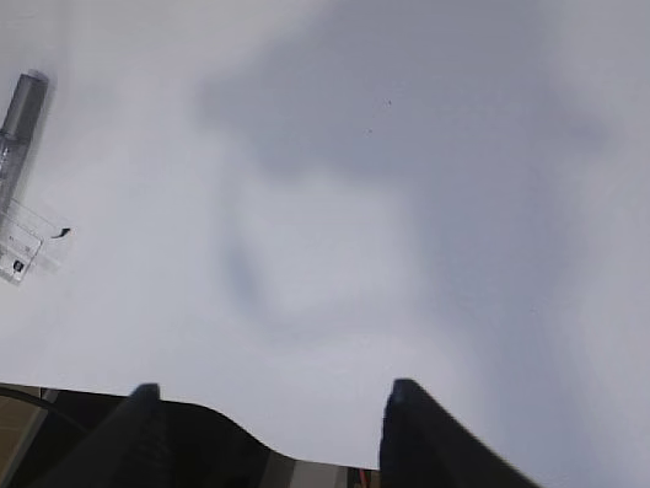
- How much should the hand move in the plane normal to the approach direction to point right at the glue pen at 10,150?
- 126 mm left and 3 mm up.
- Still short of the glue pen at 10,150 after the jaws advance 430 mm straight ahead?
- nope
